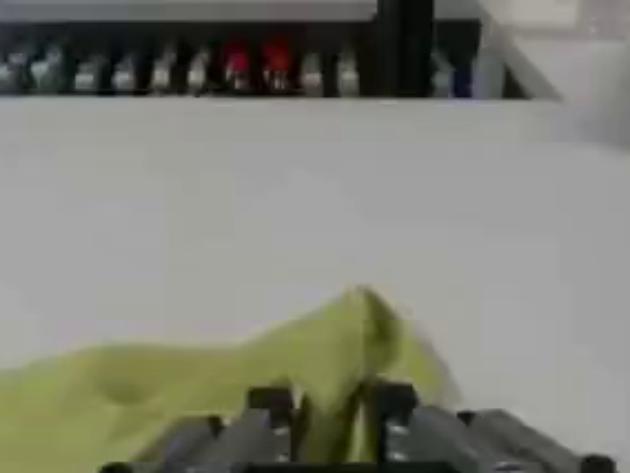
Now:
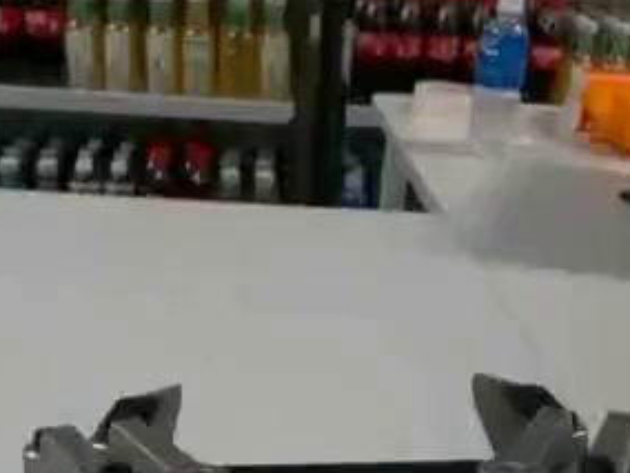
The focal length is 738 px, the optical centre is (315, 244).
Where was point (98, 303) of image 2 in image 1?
[191, 210]
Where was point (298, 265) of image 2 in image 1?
[405, 162]
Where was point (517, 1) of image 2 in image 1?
out of view
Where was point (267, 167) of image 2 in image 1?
[350, 69]
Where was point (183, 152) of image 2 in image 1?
[261, 57]
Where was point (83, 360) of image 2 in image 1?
[179, 272]
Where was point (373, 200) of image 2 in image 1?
[468, 96]
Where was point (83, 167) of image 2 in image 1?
[159, 80]
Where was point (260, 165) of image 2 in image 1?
[342, 67]
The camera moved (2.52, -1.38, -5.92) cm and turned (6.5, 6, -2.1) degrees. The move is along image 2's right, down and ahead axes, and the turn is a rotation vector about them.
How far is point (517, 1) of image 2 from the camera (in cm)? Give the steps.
Match in image 1: out of view, so can't triangulate
Depth ≈ 92.6 cm
